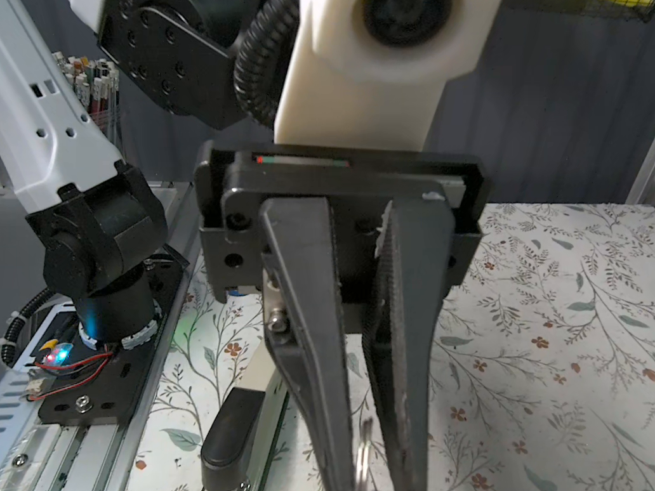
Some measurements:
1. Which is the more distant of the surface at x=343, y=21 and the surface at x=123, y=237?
Between the surface at x=343, y=21 and the surface at x=123, y=237, the object deeper in the scene is the surface at x=123, y=237.
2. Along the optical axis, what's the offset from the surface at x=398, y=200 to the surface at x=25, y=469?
Taking the surface at x=398, y=200 as the reference, the surface at x=25, y=469 is farther away by 18.2 centimetres.
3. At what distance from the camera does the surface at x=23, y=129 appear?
The surface at x=23, y=129 has a depth from the camera of 31.3 centimetres.
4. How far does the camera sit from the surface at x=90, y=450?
From where the picture was taken, the surface at x=90, y=450 is about 33.4 centimetres away.
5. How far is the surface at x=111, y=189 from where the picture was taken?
Looking through the camera, the surface at x=111, y=189 is about 35.2 centimetres away.
